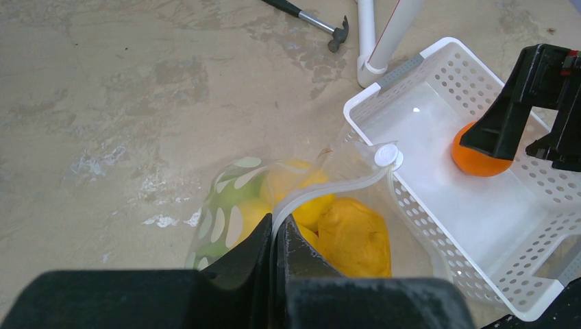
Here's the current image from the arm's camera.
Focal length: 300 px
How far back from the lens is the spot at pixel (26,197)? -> about 35.2 cm
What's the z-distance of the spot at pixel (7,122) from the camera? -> about 37.8 cm
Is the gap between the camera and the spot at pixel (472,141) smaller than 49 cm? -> yes
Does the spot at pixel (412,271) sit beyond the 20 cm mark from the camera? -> yes
